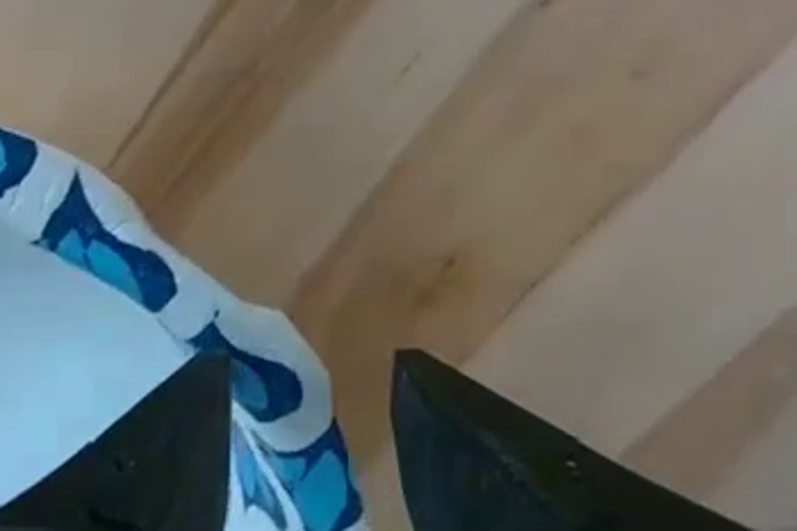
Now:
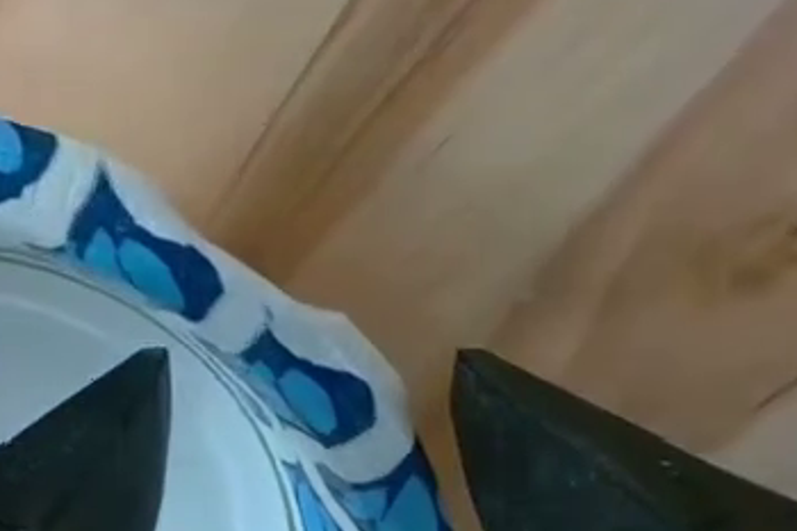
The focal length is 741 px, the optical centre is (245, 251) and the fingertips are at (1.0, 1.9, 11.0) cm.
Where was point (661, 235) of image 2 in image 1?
[375, 263]
